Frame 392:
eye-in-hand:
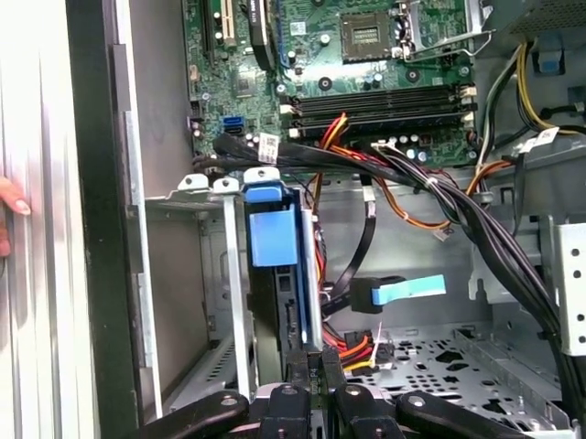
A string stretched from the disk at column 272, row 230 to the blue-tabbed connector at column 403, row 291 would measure 0.066 m.
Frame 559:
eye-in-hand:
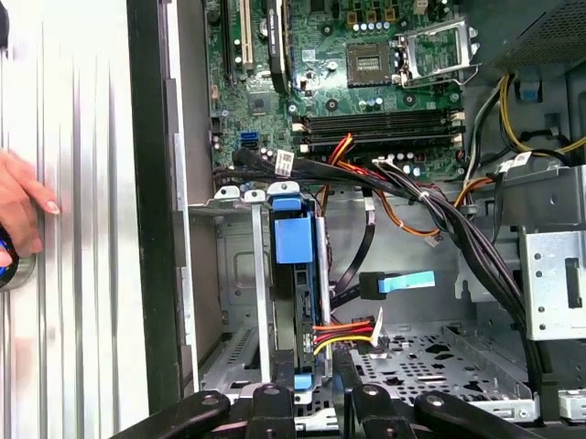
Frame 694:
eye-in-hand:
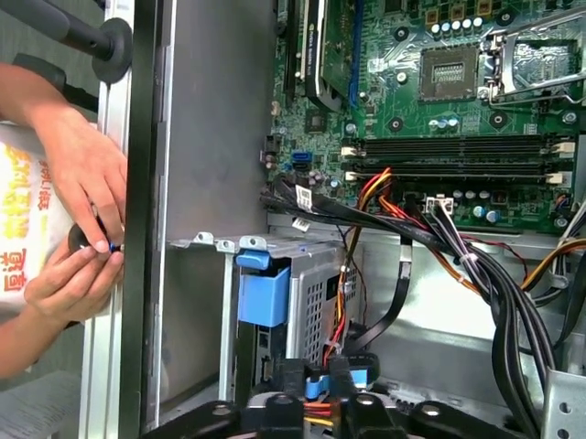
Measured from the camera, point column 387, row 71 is 0.301 m away.
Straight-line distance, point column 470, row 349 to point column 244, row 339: 0.196 m.
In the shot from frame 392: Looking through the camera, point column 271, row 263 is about 0.176 m away.
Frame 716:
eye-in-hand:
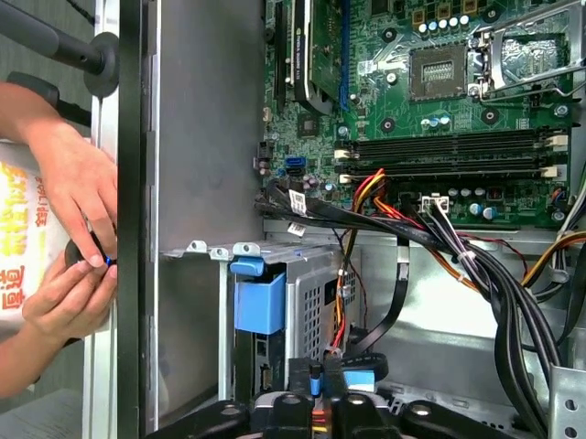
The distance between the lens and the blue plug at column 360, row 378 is 0.154 m.
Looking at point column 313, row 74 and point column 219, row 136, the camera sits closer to point column 313, row 74.
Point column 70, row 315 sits 0.413 m from the camera.
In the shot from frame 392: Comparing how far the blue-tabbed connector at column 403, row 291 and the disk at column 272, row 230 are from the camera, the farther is the disk.
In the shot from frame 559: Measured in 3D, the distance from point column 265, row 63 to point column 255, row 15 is 0.047 m.
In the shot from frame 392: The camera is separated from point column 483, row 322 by 0.322 m.
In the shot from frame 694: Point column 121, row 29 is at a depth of 0.459 m.
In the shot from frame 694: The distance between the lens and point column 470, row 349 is 0.292 m.
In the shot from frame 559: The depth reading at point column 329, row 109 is 0.352 m.
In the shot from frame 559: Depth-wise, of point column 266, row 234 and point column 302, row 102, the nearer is point column 266, row 234.
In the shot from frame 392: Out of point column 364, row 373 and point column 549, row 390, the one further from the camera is point column 364, row 373.
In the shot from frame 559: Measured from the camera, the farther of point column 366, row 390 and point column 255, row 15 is point column 255, row 15.
